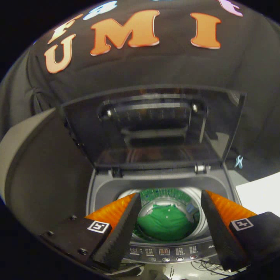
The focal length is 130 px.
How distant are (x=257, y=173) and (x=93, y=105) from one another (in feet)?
4.171

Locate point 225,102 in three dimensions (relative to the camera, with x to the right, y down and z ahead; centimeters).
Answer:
(15.5, -8.4, 19.0)

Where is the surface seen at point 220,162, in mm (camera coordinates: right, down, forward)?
(205, 66, 274)

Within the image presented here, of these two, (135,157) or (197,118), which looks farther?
(135,157)

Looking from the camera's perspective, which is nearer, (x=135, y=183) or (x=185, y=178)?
(x=185, y=178)

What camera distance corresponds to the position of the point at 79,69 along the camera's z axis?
2.006 ft

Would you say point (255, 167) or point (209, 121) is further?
point (255, 167)

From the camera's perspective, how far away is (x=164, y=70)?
566mm

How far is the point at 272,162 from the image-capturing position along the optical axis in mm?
586

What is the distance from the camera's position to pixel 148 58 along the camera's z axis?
53.0cm

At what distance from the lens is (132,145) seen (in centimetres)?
28.4

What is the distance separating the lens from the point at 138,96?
214 mm

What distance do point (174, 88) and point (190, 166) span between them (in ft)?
0.717

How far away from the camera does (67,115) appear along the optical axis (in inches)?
9.80

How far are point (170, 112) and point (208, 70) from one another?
547 mm

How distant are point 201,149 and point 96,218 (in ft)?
0.844

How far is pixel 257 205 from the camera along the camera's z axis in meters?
0.214

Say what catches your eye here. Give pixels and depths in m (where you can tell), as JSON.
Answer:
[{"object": "moulded handle", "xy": [151, 113], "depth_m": 0.232}, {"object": "lid", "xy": [151, 128], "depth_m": 0.253}, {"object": "washing machine", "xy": [101, 194], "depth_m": 0.301}, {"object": "green garment", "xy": [166, 225]}, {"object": "white sheet", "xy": [275, 194]}, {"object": "drum", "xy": [167, 198]}]
